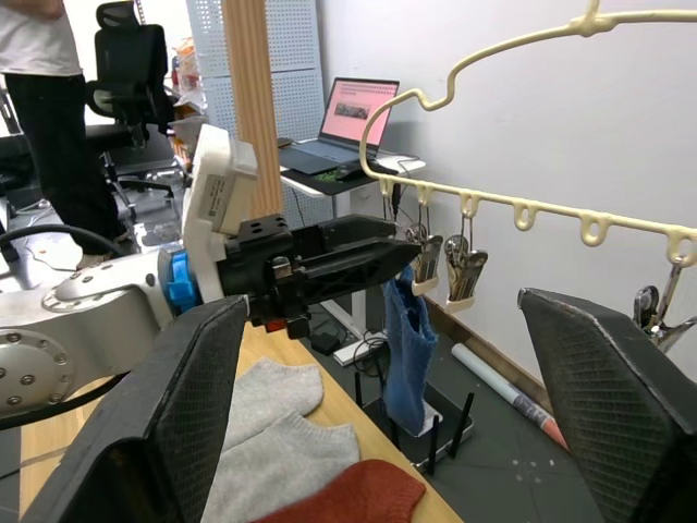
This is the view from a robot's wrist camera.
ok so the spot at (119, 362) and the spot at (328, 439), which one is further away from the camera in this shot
the spot at (328, 439)
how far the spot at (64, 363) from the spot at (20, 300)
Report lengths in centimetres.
4.2cm
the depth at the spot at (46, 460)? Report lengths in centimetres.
38.8cm
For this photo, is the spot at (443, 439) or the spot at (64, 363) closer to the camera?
the spot at (64, 363)
